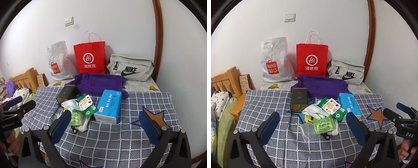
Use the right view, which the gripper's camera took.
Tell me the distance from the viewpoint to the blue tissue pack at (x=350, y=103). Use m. Around 0.346 m.
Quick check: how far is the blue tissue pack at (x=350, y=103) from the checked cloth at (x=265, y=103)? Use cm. 44.2 cm
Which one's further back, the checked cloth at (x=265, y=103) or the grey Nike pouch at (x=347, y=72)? It would be the grey Nike pouch.
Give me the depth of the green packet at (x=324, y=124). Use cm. 27.1 cm, roughly.
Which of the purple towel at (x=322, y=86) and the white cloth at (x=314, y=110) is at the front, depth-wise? The white cloth is closer to the camera.
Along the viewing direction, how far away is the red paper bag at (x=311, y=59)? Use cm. About 54.9 cm from the camera.
